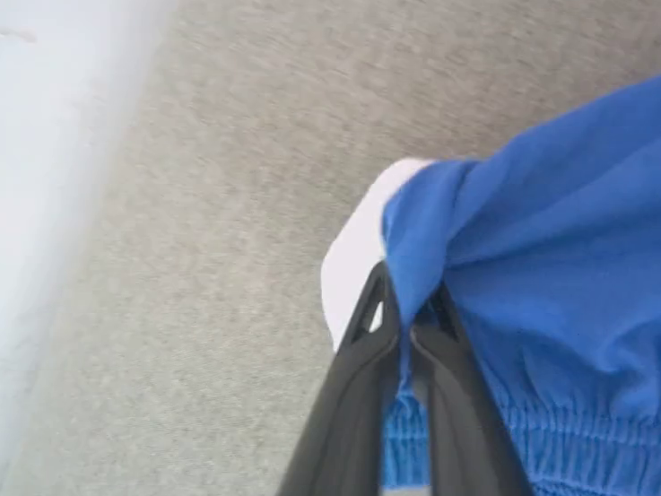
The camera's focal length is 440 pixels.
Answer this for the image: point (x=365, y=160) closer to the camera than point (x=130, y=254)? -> yep
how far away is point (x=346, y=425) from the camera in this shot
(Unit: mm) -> 64 mm
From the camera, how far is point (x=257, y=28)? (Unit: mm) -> 178 mm
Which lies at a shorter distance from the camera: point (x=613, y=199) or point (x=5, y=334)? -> point (x=613, y=199)
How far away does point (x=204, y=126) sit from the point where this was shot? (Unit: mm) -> 194 mm
